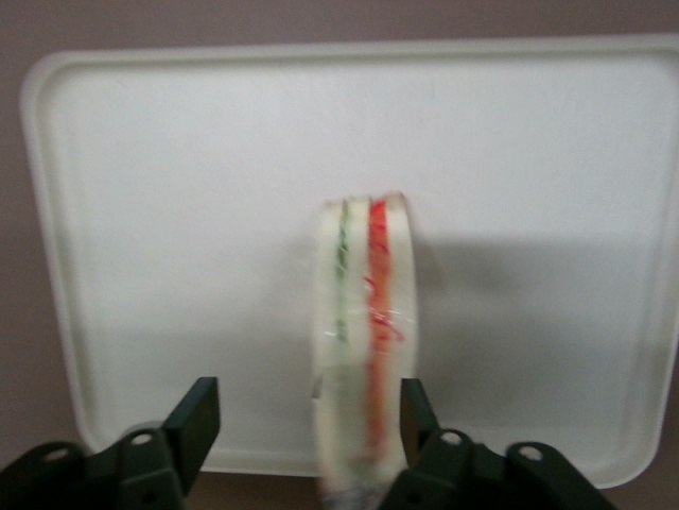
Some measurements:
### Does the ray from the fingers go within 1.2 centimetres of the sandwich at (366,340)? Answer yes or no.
no

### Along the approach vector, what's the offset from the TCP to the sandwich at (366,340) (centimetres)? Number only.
2.8

